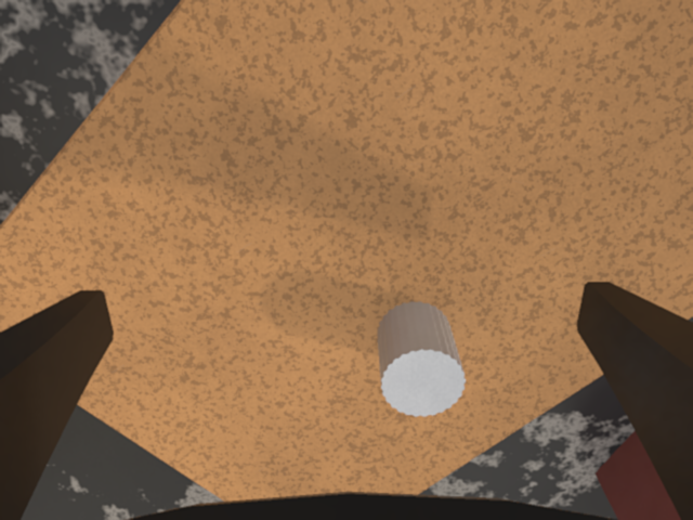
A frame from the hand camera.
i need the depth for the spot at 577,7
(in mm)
116
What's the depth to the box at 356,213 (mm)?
138
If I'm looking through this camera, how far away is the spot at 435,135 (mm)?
129
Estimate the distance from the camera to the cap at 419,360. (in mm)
130
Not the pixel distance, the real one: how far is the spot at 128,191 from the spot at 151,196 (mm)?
6
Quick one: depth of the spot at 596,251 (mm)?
142
